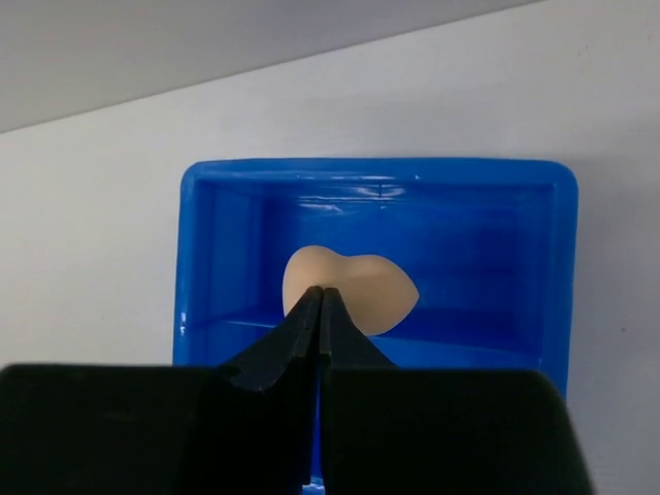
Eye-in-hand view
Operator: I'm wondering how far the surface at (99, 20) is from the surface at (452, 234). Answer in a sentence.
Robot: Between the surface at (452, 234) and the surface at (99, 20), the distance is 9.7 inches.
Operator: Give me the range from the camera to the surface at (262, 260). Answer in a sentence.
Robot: The camera sees the surface at (262, 260) at a depth of 11.7 inches.
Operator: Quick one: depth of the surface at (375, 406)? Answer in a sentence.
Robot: Along the camera's viewing axis, the surface at (375, 406) is 1.2 inches out.
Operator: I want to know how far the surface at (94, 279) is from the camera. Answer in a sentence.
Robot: The distance from the camera to the surface at (94, 279) comes out to 13.5 inches.
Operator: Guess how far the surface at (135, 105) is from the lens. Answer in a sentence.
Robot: Along the camera's viewing axis, the surface at (135, 105) is 13.2 inches out.
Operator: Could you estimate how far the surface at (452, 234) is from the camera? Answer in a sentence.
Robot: From where the picture was taken, the surface at (452, 234) is about 10.4 inches away.
